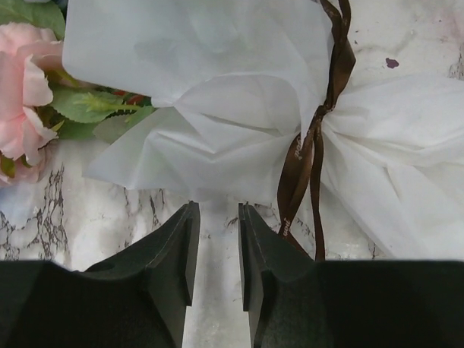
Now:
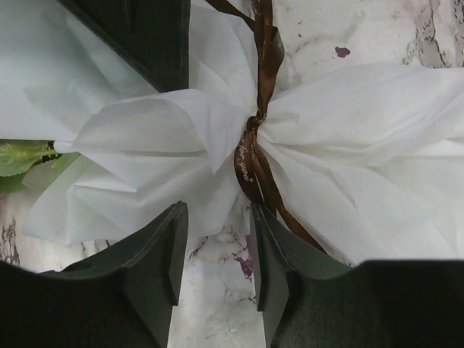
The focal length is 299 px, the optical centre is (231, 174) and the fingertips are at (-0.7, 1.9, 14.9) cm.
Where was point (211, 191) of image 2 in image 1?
[271, 166]
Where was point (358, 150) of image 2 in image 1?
[413, 151]
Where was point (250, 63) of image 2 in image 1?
[328, 55]
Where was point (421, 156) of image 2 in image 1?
[460, 165]
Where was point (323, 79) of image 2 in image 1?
[392, 82]
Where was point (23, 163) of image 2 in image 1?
[99, 113]
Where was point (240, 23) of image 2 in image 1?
[326, 16]
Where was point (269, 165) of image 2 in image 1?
[324, 152]
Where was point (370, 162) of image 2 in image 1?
[421, 163]
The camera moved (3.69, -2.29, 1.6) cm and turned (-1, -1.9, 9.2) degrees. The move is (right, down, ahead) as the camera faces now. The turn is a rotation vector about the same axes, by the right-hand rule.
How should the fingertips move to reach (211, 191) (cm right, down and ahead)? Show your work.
Same point in image 1: (271, 166)
Lens distortion: small
With the camera's turn undone = (271, 166) rotated by (1, 1.9, -9.2) degrees = (279, 154)
Parallax in x = 279 - 211 = 68 px
Pixels from centre = 279 - 231 = 48 px
Depth = (focal length · move right - pixels from centre · move ahead) / parallax = (299 · 3.69 - 48 · 1.6) / 68 = (1103.31 - 76.8) / 68 = 1026.51 / 68 = 15.1 cm
Right of the camera = (x - centre x) · depth / focal length = (211 - 231) · 15.1 / 299 = -1.0 cm
Down from the camera = (y - centre y) · depth / focal length = (191 - 174) · 15.1 / 299 = 0.9 cm
From the fingertips = (right, down, depth) - fingertips = (-1.0, 0.9, 15.1) - (-0.7, 1.9, 14.9) = (-0.3, -1.0, 0.2) cm
Between the fingers? maybe
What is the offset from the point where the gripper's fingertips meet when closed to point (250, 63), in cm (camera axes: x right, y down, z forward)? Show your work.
Same point in image 1: (328, 55)
Lens distortion: small
With the camera's turn undone = (328, 55) rotated by (1, 1.9, -9.2) degrees = (319, 33)
Parallax in x = 319 - 250 = 69 px
Pixels from centre = 319 - 231 = 88 px
Depth = (focal length · move right - pixels from centre · move ahead) / parallax = (299 · 3.69 - 88 · 1.6) / 69 = (1103.31 - 140.8) / 69 = 962.51 / 69 = 13.9 cm
Right of the camera = (x - centre x) · depth / focal length = (250 - 231) · 13.9 / 299 = 0.9 cm
Down from the camera = (y - centre y) · depth / focal length = (63 - 174) · 13.9 / 299 = -5.2 cm
From the fingertips = (right, down, depth) - fingertips = (0.9, -5.2, 13.9) - (-0.7, 1.9, 14.9) = (1.6, -7.1, -1.0) cm
Between the fingers? no
